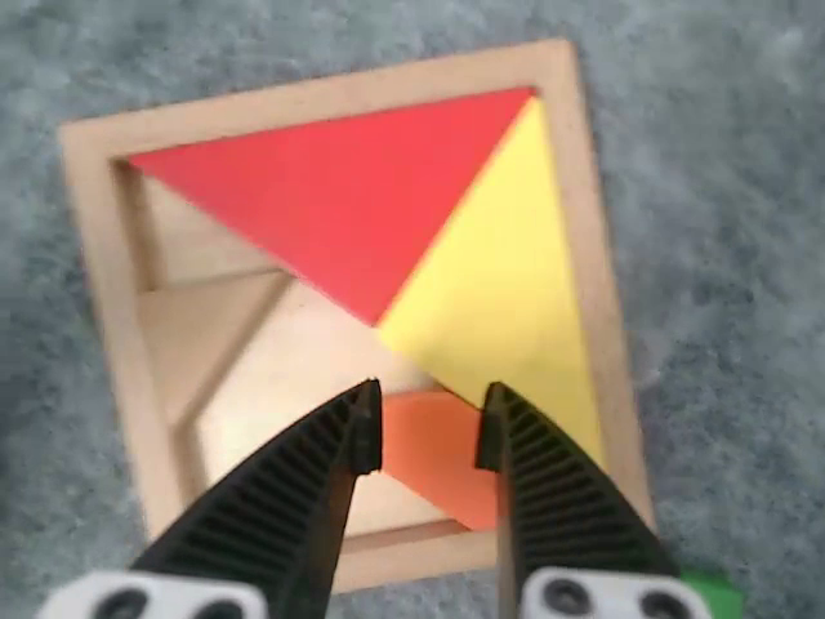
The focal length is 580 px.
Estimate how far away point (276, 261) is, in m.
0.144
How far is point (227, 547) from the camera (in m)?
0.080
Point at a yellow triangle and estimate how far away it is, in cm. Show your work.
Position in the image: (485, 312)
Edges: (386, 312), (573, 280)
Size in the image = sqrt((573 - 386)^2 + (312 - 280)^2) = 190 px
Real size ≈ 4.5 cm
Depth = focal length * real size / size in the image = 580 * 4.5 / 190 = 13.7 cm
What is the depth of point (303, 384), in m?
0.145
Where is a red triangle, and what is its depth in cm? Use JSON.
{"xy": [348, 199], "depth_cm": 13.8}
